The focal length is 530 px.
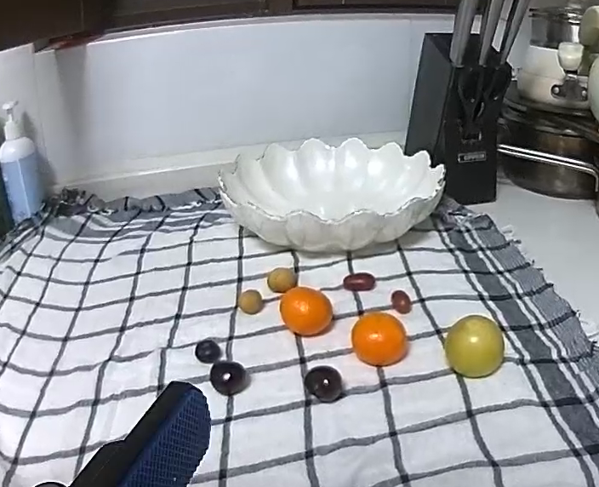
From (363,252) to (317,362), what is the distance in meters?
0.199

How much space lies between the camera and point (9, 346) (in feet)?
1.557

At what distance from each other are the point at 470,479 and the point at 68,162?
2.388 feet

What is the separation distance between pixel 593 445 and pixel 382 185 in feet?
1.598

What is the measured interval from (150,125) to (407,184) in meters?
0.402

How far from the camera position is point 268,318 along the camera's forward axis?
497mm

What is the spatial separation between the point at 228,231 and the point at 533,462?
0.478 metres

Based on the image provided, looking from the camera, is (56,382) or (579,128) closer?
(56,382)

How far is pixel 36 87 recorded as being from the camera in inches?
28.08

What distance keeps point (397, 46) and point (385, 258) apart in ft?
1.277

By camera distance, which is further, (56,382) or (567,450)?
(56,382)

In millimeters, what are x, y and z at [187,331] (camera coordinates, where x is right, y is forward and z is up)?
(-108, 487, -82)

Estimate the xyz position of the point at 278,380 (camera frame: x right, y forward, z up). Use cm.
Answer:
(-1.9, 41.6, -10.9)

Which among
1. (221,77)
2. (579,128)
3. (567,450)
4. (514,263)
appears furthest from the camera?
(221,77)

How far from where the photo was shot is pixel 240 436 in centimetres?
36.3

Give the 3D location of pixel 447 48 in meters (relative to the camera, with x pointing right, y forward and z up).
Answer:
(0.189, 0.642, 0.259)

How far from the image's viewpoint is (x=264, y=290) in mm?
543

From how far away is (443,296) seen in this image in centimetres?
50.4

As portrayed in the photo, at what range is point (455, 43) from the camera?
593mm

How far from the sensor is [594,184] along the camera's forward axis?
686 mm

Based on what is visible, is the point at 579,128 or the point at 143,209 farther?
the point at 143,209

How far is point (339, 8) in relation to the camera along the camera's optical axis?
0.809 m

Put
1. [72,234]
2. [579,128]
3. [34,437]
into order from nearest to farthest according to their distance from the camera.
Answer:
[34,437]
[579,128]
[72,234]
